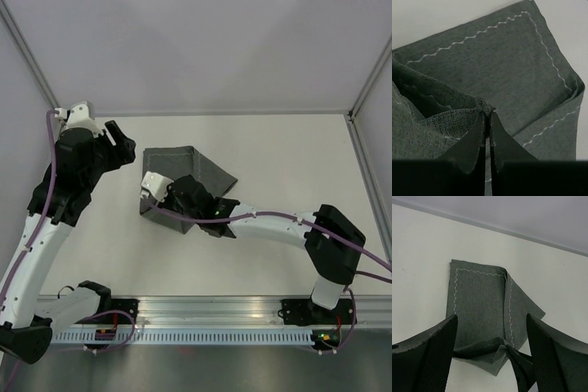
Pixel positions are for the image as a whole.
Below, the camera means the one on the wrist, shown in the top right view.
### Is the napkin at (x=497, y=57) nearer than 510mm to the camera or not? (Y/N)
Y

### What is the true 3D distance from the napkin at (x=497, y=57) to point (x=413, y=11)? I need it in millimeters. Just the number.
136

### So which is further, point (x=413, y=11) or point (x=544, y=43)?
point (x=544, y=43)

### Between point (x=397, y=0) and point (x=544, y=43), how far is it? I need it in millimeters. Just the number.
247

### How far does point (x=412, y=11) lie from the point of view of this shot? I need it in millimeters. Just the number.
303

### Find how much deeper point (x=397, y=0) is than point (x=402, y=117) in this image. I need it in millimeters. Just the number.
84

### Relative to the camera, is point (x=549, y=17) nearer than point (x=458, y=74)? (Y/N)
N

